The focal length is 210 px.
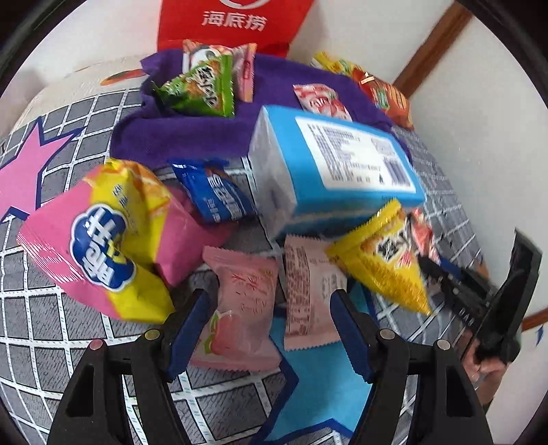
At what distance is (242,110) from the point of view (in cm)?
20.5

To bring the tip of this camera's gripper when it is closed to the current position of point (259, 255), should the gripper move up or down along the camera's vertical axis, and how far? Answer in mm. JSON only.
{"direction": "up", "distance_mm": 23}

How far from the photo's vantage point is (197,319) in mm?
87

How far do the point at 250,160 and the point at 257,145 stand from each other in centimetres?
2.3

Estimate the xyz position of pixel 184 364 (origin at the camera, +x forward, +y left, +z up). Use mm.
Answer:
(66, 33, -49)

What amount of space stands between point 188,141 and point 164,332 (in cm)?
13.7

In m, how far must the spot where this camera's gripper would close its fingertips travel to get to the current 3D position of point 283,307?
0.018

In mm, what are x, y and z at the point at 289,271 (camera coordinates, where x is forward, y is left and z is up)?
(141, -13, -23)

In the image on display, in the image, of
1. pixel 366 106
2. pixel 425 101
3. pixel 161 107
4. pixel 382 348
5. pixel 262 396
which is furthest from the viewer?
pixel 425 101

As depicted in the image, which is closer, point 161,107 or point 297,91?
point 161,107

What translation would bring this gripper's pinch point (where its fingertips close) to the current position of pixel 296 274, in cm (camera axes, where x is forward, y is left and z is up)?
(0.9, -1.8, 1.0)

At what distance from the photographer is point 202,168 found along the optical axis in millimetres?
132

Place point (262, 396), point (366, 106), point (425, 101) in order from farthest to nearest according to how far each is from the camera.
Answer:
point (425, 101) → point (366, 106) → point (262, 396)

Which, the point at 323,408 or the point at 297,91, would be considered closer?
the point at 323,408

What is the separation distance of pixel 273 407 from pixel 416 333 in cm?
15.8

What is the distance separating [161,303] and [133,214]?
0.046m

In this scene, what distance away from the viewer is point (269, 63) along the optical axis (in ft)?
0.817

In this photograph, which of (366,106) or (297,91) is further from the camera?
(366,106)

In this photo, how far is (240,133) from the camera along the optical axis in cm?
15.7

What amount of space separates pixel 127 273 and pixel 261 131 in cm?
12.7

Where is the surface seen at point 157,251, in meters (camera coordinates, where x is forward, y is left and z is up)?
(0.097, 0.058, -0.007)

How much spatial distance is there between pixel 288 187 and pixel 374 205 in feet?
0.233

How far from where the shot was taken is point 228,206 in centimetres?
12.7

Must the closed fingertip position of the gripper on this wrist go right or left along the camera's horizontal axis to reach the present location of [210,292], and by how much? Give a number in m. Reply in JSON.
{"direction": "left", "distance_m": 0.038}

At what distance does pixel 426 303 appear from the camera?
0.107m

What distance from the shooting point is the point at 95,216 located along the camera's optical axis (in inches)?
2.57

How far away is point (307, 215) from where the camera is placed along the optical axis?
126mm
